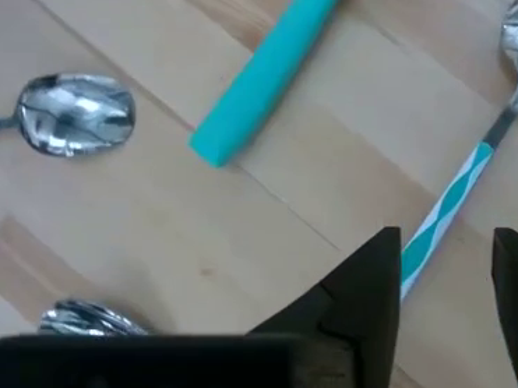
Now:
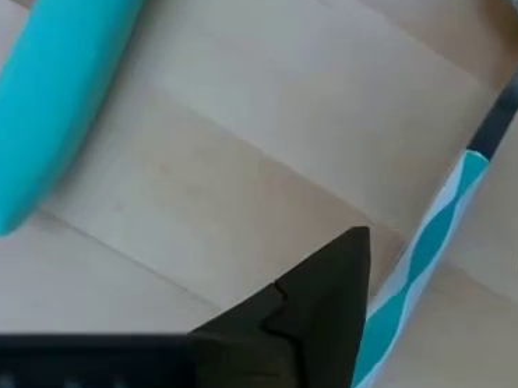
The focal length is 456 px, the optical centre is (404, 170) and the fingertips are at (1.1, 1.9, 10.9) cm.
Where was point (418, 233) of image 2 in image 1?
[446, 190]
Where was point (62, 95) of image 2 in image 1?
[262, 95]
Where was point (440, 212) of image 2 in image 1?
[461, 178]
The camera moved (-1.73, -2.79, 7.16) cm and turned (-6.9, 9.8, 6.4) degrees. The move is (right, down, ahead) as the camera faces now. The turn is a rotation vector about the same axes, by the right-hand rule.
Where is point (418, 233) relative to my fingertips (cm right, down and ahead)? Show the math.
Match in image 1: (446, 190)
Lens distortion: small
Without the rotation = (446, 190) rotated by (6.9, -9.8, -6.4) degrees = (367, 135)
Parallax in y = 135 - 233 = -98 px
Pixels from centre = 135 - 170 = -35 px
Depth = (focal length · move down - pixels from centre · move ahead) / parallax = (456 · (-2.79) - (-35) · 7.16) / (-98) = (-1272.24 - (-250.6)) / (-98) = -1021.64 / (-98) = 10.4 cm
Right of the camera = (x - centre x) · depth / focal length = (418 - 404) · 10.4 / 456 = 0.3 cm
Down from the camera = (y - centre y) · depth / focal length = (233 - 170) · 10.4 / 456 = 1.4 cm
Offset = (right, down, depth) - fingertips = (0.3, 1.4, 10.4) - (1.1, 1.9, 10.9) = (-0.8, -0.5, -0.5) cm
Between the fingers? yes
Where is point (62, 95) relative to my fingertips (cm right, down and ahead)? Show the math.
Match in image 1: (262, 95)
Lens distortion: small
Without the rotation = (262, 95) rotated by (6.9, -9.8, -6.4) degrees = (154, 52)
Parallax in x = 154 - 62 = 92 px
Pixels from centre = 154 - 404 = -250 px
Depth = (focal length · move right - pixels from centre · move ahead) / parallax = (456 · (-1.73) - (-250) · 7.16) / 92 = (-788.88 - (-1790)) / 92 = 1001.12 / 92 = 10.9 cm
Right of the camera = (x - centre x) · depth / focal length = (62 - 404) · 10.9 / 456 = -8.2 cm
Down from the camera = (y - centre y) · depth / focal length = (95 - 170) · 10.9 / 456 = -1.8 cm
Offset = (right, down, depth) - fingertips = (-8.2, -1.8, 10.9) - (1.1, 1.9, 10.9) = (-9.3, -3.7, 0.0) cm
Between the fingers? no
